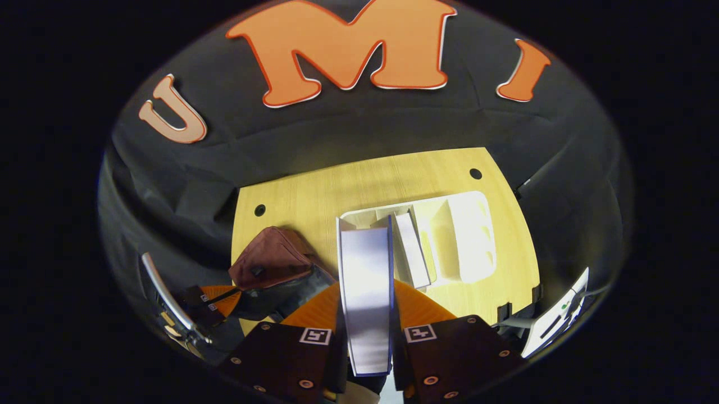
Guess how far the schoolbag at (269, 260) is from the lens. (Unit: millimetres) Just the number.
444
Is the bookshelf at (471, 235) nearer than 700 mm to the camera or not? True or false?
True
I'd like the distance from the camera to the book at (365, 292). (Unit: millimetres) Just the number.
104
